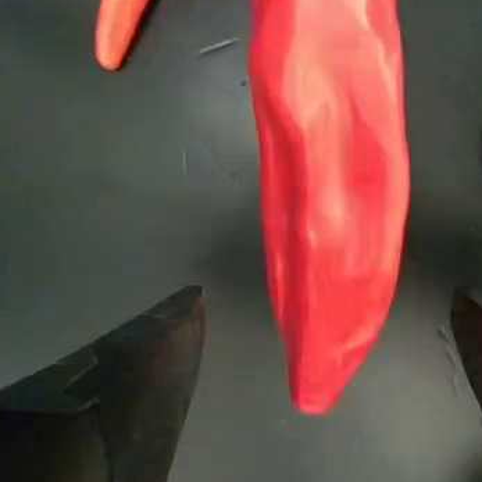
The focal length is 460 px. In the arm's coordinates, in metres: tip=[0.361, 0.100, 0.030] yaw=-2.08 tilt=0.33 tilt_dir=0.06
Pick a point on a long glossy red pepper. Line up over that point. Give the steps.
Long glossy red pepper: at (328, 195)
Spot straight below the gripper: (342, 307)
Gap right in the picture ≈ -0.004 m
Gap up in the picture ≈ 0.028 m
Picture right, in the arm's axes = (cos(yaw), sin(yaw)) = (cos(-2.08), sin(-2.08)) = (-0.487, -0.873)
Picture up, in the arm's axes = (-sin(yaw), cos(yaw)) = (0.873, -0.487)
Move = gap right × picture right + gap up × picture up = -0.004 × (-0.487, -0.873) + 0.028 × (0.873, -0.487) = (0.026, -0.010) m
Target = tip + move = (0.361, 0.100) + (0.026, -0.010) = (0.387, 0.090) m
Distance to move = √(0.026² + (-0.010)²) = 0.028 m
Lined up before moving (within 0.02 m)? 0.028 ≥ 0.02, so no
